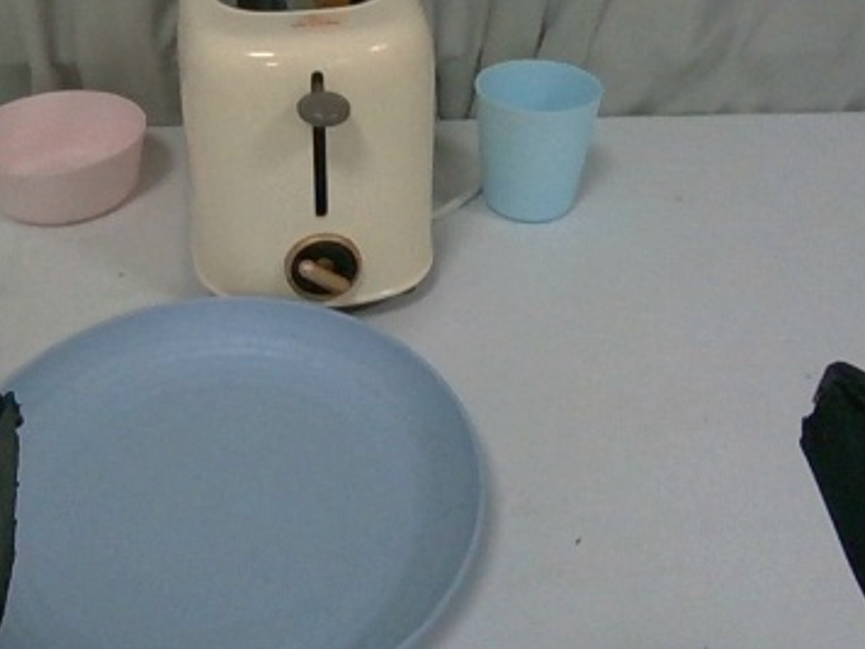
What is the lateral distance, with direction, from the gripper tips to the toaster at (307, 103)? Reply in plain English.
0.004 m left to line up with the toaster at (307, 103).

Measure how far the blue plate at (253, 497) is from the gripper's fingertips. Reply in plain English.
Around 0.336 m, I'd say.

How far does the TCP still need to travel forward to reach the level of the toaster at (307, 103)? Reply in plain English.
About 0.327 m, forward only.

